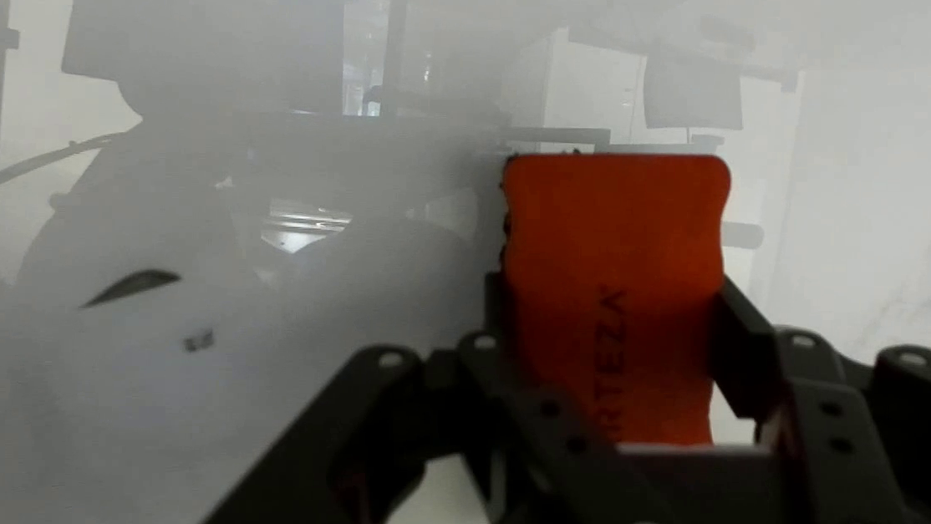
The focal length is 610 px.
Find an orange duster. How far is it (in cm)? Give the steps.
Position in the image: (617, 227)
Opposite edges: (511, 295), (712, 300)
Span in the image = sqrt((712 - 511)^2 + (300 - 295)^2) = 201 px
Physical span ≈ 4.9 cm
Distance from the camera = focal length * physical span / span in the image = 610 * 4.9 / 201 = 14.9 cm
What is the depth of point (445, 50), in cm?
16.5
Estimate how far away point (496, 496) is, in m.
0.104
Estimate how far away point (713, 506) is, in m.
0.085
